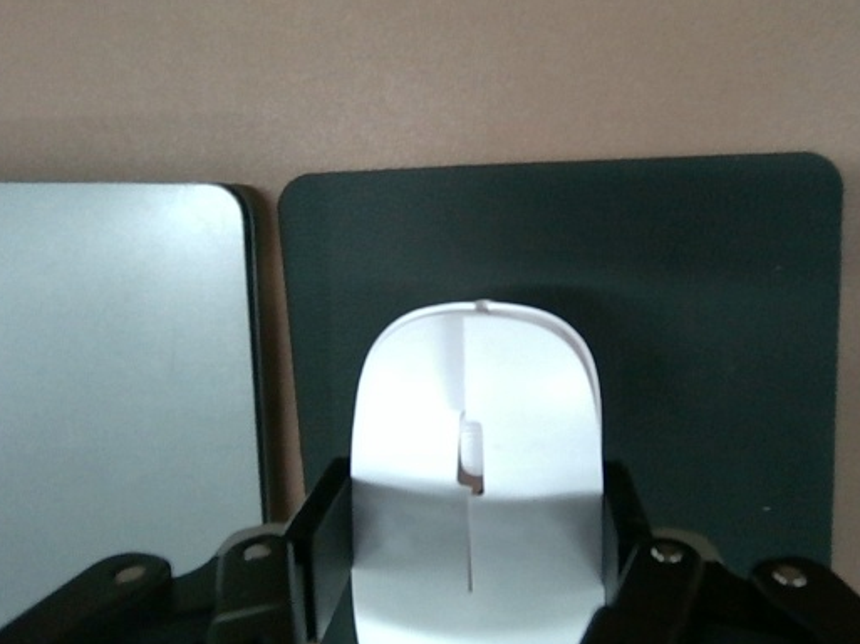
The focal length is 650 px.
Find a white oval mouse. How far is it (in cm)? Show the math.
Location: (476, 421)
Edge pixels: (354, 483), (600, 483)
Apparent size = 600 − 354 = 246 px
Physical size ≈ 5.3 cm
Depth = focal length × physical size / apparent size = 650 × 5.3 / 246 = 14.0 cm
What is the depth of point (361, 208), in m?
0.190
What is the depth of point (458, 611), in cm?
13.8
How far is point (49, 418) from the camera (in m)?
0.196
